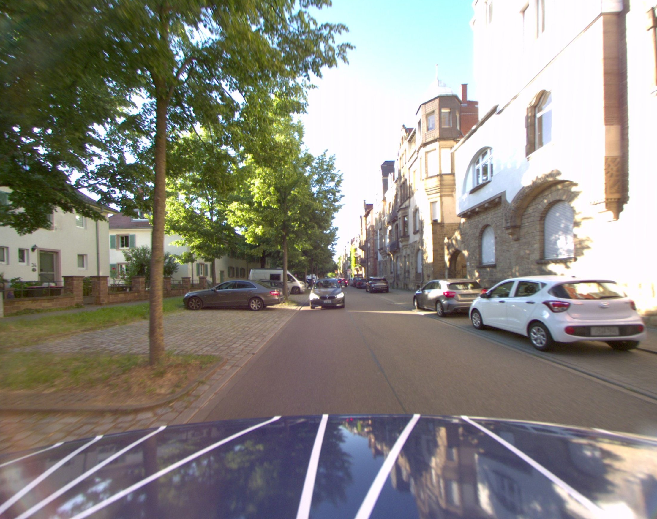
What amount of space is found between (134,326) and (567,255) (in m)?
14.9

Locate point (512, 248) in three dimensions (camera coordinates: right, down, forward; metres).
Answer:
(7.93, -0.44, 11.75)

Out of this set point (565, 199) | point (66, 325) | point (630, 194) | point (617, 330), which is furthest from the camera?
point (565, 199)

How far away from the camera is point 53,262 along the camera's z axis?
1581cm

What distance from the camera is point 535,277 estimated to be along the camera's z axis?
1044cm

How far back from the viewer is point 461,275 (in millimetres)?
20587

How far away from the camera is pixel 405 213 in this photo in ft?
89.4

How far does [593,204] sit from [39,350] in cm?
1460

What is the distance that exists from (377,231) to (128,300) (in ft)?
115

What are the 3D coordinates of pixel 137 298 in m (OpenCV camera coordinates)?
(-12.01, 2.49, 16.73)

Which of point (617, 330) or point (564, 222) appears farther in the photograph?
point (564, 222)

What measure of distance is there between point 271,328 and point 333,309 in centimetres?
545

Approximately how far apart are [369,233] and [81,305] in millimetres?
45222

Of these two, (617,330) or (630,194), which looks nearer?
(617,330)

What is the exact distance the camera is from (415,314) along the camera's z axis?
12.3 metres

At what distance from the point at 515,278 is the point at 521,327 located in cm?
689

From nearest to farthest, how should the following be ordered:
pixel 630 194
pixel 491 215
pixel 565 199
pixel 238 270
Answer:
pixel 630 194, pixel 565 199, pixel 491 215, pixel 238 270

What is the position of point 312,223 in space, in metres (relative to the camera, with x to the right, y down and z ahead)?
(-0.98, -2.10, 16.43)

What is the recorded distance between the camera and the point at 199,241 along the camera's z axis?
18.2 metres

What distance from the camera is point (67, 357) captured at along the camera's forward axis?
5.50m

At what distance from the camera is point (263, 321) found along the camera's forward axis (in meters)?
10.4

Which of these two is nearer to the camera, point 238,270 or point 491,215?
point 491,215

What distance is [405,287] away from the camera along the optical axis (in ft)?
92.9
